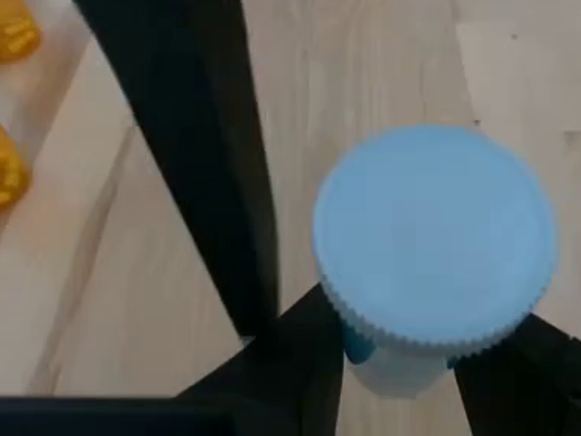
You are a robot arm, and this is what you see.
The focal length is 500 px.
Question: Range to the surface at (572, 103)? No need to be exact.
Answer: About 27 cm

Question: The surface at (443, 113) is how far from the camera? No need to be exact.
Answer: About 27 cm

Question: Which is nearest the camera out of the surface at (379, 70) and the surface at (242, 133)?
Answer: The surface at (242, 133)

Question: For this image, is the camera closer to the surface at (116, 3) or not, when compared with the surface at (282, 259)?
Answer: Yes

Question: The surface at (202, 193) is how far from the camera? No need to be exact.
Answer: About 7 cm

